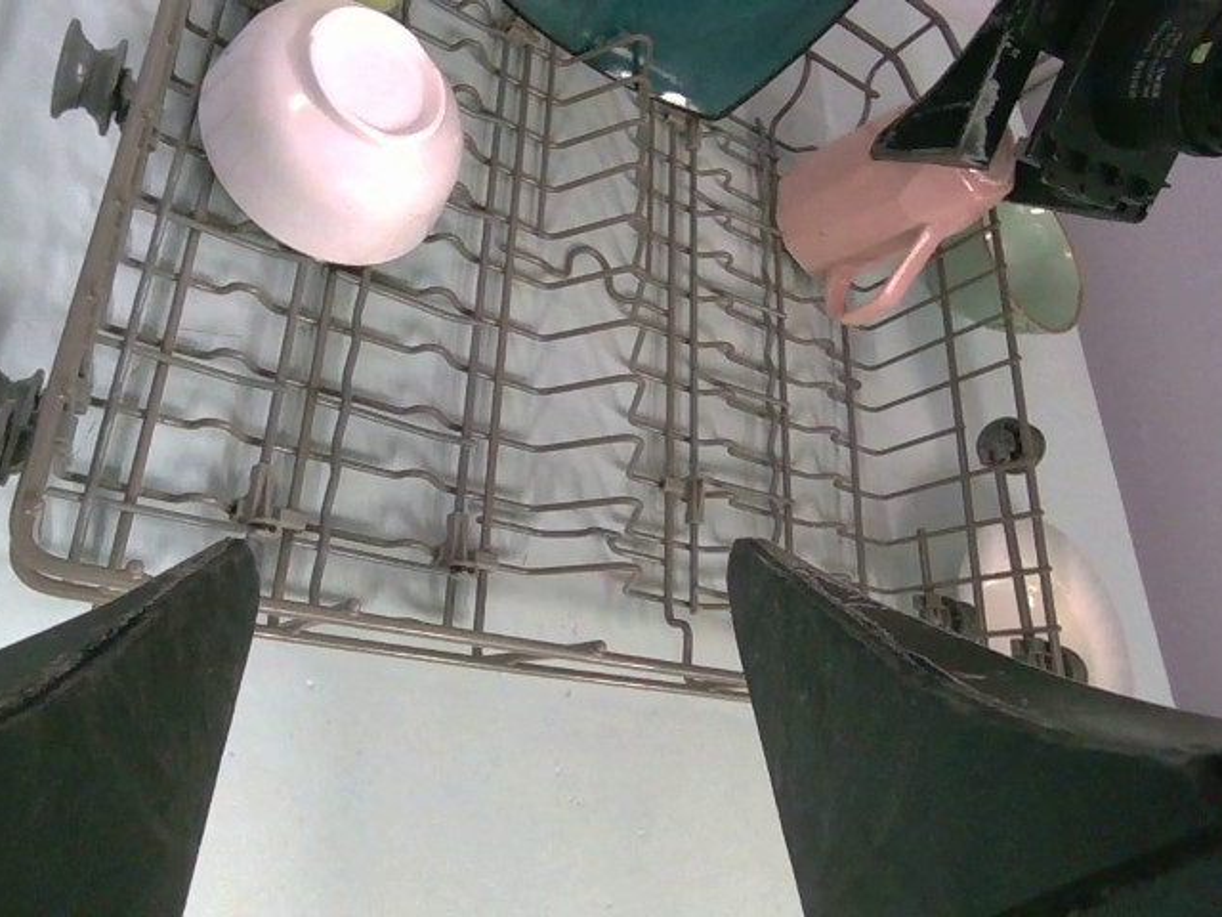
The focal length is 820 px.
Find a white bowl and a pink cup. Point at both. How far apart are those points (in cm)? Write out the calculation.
White bowl: pixel (333, 142), depth ≈ 30.6 cm
Pink cup: pixel (871, 211), depth ≈ 46.5 cm
Difference across the image ≈ 27.5 cm
Depth difference = 46.5 - 30.6 = 15.9 cm
Distance = sqrt(difference across the image^2 + depth difference^2) = sqrt(27.5^2 + 15.9^2) = 31.8 cm
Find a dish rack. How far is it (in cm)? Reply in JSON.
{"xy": [489, 425], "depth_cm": 37.6}
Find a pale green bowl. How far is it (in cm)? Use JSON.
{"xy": [1041, 262], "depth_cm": 59.6}
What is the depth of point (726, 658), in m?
0.41
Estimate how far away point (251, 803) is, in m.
0.29
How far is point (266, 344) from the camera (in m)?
0.33
